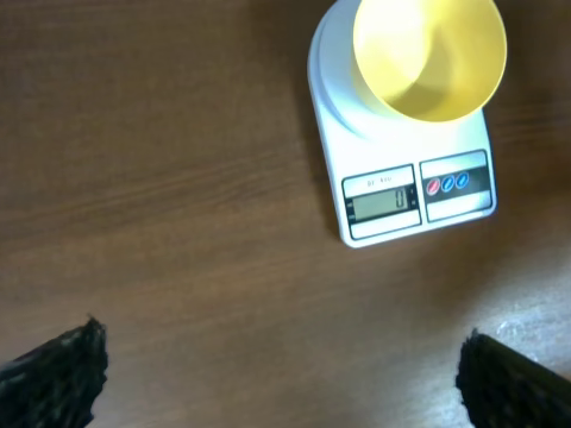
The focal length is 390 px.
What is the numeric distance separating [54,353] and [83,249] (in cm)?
27.3

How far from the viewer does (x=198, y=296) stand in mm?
333

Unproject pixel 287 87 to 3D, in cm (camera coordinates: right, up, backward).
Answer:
(0.2, 11.5, -35.0)

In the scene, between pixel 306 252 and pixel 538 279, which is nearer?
pixel 306 252

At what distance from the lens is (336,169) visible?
331 millimetres

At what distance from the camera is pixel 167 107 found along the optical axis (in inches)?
13.16

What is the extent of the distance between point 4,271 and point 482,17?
42.8 cm

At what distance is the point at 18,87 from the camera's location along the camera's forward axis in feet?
1.043

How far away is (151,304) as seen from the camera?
327mm

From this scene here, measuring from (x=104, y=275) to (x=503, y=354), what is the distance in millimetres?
313

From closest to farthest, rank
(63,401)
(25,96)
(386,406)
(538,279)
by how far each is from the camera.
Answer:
(63,401) → (25,96) → (386,406) → (538,279)

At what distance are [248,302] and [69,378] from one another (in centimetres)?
26.3

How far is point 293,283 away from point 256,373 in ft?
0.279

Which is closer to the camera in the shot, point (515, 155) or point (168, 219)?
point (168, 219)

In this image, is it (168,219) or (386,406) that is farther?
(386,406)

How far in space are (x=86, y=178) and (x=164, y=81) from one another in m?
0.106

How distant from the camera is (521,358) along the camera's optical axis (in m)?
0.077

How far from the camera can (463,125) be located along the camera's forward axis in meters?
0.347

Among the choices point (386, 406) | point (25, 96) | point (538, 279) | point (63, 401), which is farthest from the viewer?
point (538, 279)

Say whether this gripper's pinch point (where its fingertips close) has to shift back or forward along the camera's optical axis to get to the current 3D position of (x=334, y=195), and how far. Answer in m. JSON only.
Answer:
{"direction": "forward", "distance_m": 0.241}

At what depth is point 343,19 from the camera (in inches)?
12.56

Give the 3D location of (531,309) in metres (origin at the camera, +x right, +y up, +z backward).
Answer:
(0.244, -0.095, -0.378)

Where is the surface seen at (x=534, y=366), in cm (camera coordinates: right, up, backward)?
(4.9, -3.0, -7.4)

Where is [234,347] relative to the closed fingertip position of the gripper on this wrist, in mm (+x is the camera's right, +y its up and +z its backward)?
(-44, -83, -241)

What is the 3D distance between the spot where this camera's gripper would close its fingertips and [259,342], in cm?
25.8

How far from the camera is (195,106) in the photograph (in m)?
0.338

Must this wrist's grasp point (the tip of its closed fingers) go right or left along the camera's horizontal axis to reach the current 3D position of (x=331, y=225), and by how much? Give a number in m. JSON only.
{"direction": "right", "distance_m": 0.042}
